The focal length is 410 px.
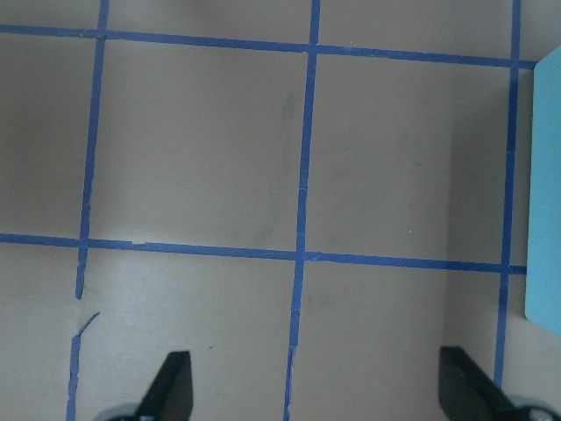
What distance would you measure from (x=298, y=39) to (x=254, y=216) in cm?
21.0

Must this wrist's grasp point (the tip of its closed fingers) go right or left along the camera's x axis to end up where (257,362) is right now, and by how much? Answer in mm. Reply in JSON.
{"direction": "left", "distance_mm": 40}

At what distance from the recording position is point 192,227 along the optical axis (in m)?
0.465

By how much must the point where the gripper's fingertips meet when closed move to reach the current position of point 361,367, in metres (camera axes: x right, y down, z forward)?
(0.079, 0.121, 0.306)

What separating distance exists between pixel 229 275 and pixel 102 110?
237 mm

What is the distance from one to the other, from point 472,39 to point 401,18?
86 mm

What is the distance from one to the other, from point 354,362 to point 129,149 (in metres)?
0.354

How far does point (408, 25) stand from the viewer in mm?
472

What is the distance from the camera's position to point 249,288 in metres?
0.465

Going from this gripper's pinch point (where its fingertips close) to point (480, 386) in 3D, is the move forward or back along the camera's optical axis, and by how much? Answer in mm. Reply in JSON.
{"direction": "back", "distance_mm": 44}

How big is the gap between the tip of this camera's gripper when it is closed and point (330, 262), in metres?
0.310

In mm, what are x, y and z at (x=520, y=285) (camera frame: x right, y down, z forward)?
(275, 87, 470)

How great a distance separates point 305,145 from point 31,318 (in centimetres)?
36.9

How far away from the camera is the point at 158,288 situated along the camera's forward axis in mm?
464

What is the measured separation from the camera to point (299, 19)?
0.470 m

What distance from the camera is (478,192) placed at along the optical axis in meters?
0.471

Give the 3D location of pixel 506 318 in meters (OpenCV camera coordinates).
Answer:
(0.259, 0.125, 0.470)

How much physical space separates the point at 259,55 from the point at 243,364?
0.354 metres

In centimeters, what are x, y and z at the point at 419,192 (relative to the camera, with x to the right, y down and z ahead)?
(15.8, -2.1, 47.0)

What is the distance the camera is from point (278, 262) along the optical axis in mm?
466

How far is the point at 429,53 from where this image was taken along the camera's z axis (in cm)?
47.2

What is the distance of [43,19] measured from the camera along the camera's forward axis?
1.524 feet
